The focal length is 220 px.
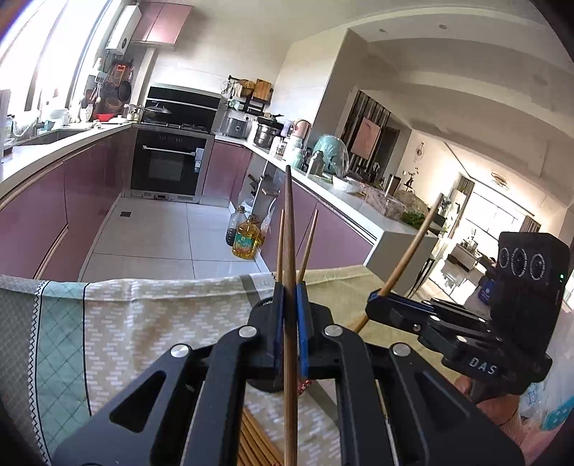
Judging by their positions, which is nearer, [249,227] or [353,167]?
[249,227]

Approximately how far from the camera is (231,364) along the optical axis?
0.061 meters

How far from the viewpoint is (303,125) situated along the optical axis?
5.521 ft

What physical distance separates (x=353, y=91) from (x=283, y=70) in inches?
53.40

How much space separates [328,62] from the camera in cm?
153.4

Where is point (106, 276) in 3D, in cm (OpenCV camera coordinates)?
(-113.9, 28.0, 100.9)

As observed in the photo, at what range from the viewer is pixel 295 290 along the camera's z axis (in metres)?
0.119

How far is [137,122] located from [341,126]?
9.755ft

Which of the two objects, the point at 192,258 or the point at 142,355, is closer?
the point at 142,355

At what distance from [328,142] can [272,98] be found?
4.743 feet

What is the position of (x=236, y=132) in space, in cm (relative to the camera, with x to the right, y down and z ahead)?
(-58.3, -111.9, 226.2)

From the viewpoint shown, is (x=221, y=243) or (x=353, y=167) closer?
(x=221, y=243)

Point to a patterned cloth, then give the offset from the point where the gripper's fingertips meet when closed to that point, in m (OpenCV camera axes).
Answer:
[143, 322], offset (-0.193, 0.086, 0.100)

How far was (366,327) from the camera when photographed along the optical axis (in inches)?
15.03

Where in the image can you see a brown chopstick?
[290, 229]

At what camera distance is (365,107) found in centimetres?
324.4

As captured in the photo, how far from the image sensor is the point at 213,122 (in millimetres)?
2313

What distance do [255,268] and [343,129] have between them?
2822mm

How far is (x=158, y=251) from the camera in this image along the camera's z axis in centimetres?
143.5
